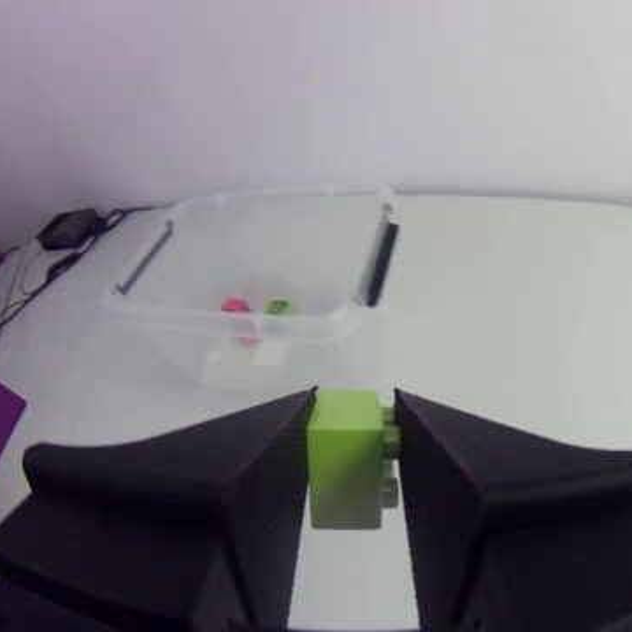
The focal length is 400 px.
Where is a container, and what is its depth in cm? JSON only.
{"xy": [244, 290], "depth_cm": 57.2}
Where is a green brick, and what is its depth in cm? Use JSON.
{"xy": [346, 420], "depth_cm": 9.6}
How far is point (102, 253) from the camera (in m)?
0.823
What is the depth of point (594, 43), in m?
0.398
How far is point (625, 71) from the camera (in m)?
0.408
